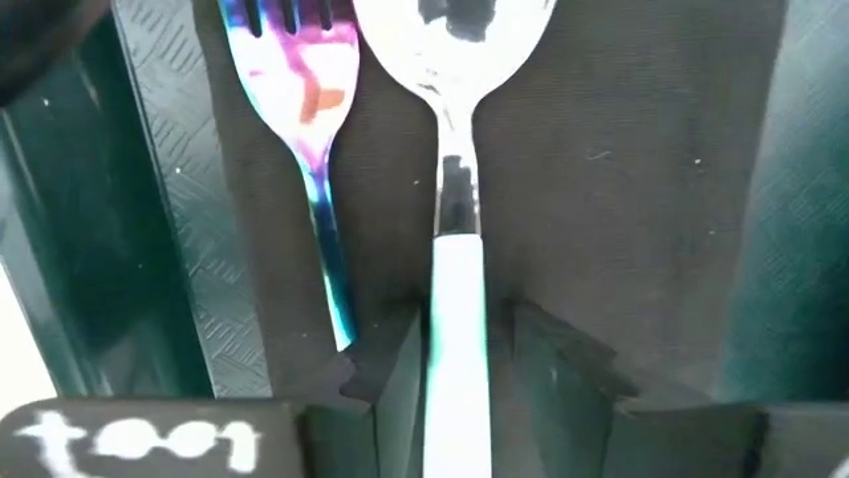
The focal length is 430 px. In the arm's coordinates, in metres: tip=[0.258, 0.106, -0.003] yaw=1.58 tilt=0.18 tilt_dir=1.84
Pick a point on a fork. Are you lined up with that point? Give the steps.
Fork: at (315, 145)
Going straight down, the gripper lands at: (467, 318)
Offset right in the picture ≈ -0.034 m
Offset up in the picture ≈ 0.044 m
Picture right, in the arm's axes = (cos(yaw), sin(yaw)) = (cos(1.58), sin(1.58)) = (-0.009, 1.000)
Picture up, in the arm's axes = (-sin(yaw), cos(yaw)) = (-1.000, -0.009)
Move = offset right × picture right + offset up × picture up = -0.034 × (-0.009, 1.000) + 0.044 × (-1.000, -0.009) = (-0.044, -0.034) m
New position = tip + move = (0.258, 0.106) + (-0.044, -0.034) = (0.214, 0.072) m
Distance to move = √((-0.044)² + (-0.034)²) = 0.056 m
Lined up (within 0.02 m)? 0.056 ≥ 0.02, so no
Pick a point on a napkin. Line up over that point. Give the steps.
Napkin: at (610, 199)
Going straight down, the gripper lands at: (467, 318)
Offset right in the picture ≈ 0.035 m
Offset up in the picture ≈ 0.030 m
Picture right, in the arm's axes = (cos(yaw), sin(yaw)) = (cos(1.58), sin(1.58)) = (-0.009, 1.000)
Picture up, in the arm's axes = (-sin(yaw), cos(yaw)) = (-1.000, -0.009)
Move = offset right × picture right + offset up × picture up = 0.035 × (-0.009, 1.000) + 0.030 × (-1.000, -0.009) = (-0.030, 0.035) m
New position = tip + move = (0.258, 0.106) + (-0.030, 0.035) = (0.228, 0.141) m
Distance to move = √((-0.030)² + 0.035²) = 0.046 m
Lined up before the move (within 0.02 m)? 0.046 ≥ 0.02, so no
